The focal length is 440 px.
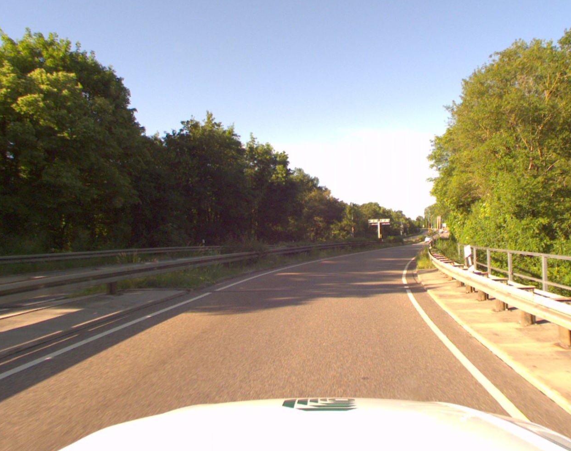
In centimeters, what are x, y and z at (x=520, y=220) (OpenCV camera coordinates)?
(915, -16, 1668)

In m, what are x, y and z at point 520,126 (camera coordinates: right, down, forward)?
(9.63, -4.02, 17.60)

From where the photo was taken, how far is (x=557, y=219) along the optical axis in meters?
15.5

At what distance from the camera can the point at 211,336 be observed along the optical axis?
21.4ft

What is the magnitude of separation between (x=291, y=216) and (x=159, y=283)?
46760 mm

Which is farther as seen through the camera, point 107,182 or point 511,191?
point 107,182

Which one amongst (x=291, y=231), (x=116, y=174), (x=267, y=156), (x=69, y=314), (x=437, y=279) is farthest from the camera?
(x=291, y=231)

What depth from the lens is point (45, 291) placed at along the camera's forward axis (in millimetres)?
7566

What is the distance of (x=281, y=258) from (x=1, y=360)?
695 inches

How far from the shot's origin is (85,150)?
2344 centimetres

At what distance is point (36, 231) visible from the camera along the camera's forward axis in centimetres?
2275

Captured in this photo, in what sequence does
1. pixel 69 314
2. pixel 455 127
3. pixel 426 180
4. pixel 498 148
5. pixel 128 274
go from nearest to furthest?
pixel 69 314 → pixel 128 274 → pixel 498 148 → pixel 455 127 → pixel 426 180

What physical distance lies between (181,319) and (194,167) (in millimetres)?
28669

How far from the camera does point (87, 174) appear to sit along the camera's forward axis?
29037 millimetres

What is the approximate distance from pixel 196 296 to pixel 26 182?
1889 centimetres

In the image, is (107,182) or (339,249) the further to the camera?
(339,249)

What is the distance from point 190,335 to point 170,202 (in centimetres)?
2722

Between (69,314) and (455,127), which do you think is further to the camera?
(455,127)

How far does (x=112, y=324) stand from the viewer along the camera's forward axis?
7.35 meters

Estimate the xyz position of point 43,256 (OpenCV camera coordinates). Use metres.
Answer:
(-10.29, 1.33, 19.65)

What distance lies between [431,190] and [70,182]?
81.2 feet

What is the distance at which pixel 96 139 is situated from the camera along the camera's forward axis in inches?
930

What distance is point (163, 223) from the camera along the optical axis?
33091 millimetres
